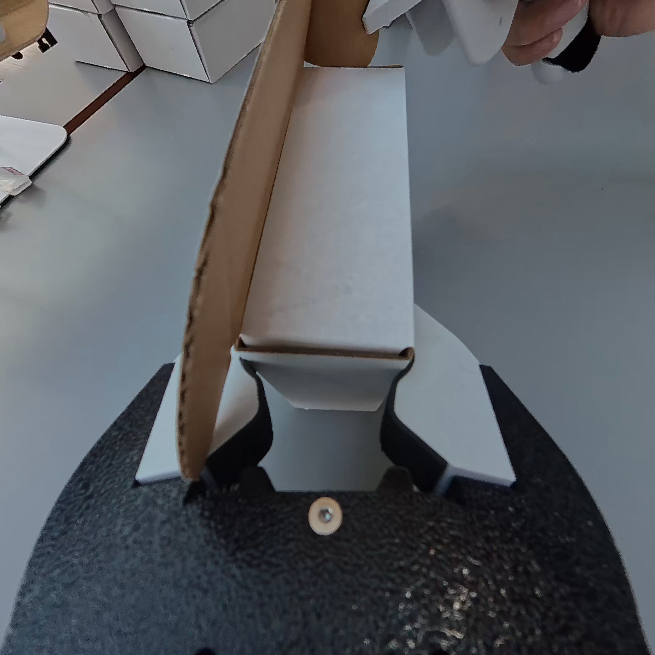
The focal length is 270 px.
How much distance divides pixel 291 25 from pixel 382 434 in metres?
0.145

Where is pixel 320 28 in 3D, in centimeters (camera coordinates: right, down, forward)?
(-0.3, -13.2, 12.1)

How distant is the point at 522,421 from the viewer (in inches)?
2.77

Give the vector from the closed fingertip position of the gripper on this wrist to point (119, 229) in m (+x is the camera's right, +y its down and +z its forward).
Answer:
(-0.184, -0.076, 0.101)

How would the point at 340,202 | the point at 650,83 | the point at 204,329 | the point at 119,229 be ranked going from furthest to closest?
1. the point at 650,83
2. the point at 119,229
3. the point at 340,202
4. the point at 204,329

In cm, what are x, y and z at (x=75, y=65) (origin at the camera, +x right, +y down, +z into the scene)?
(-33.9, -35.2, 37.0)

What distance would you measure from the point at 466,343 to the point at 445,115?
253mm

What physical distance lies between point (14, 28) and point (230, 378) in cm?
35.0

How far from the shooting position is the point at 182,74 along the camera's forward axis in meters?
0.340

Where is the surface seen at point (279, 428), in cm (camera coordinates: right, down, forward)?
(-2.9, 6.2, 16.9)

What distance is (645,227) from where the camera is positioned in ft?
0.703

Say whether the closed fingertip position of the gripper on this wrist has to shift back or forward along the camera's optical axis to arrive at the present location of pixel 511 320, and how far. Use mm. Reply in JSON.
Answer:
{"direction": "forward", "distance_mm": 46}

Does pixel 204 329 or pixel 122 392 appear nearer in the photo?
pixel 204 329

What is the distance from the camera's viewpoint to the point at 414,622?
0.038 m

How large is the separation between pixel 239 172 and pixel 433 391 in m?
0.079

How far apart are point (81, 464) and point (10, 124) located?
477 mm

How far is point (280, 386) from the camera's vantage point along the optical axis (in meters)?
0.118

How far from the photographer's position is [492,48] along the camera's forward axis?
13.4 centimetres

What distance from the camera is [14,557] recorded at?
149 millimetres

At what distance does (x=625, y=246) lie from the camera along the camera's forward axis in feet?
0.684

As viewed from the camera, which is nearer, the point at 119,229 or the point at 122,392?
the point at 122,392

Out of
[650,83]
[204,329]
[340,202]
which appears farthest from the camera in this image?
[650,83]

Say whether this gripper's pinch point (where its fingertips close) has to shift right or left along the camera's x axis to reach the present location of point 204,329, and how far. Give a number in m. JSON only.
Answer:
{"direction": "left", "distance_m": 0.026}

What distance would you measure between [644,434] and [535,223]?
0.159 m

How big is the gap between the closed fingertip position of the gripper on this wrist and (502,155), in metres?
0.249

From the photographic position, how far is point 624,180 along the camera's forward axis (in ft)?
0.771

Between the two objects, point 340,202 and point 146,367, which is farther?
point 146,367
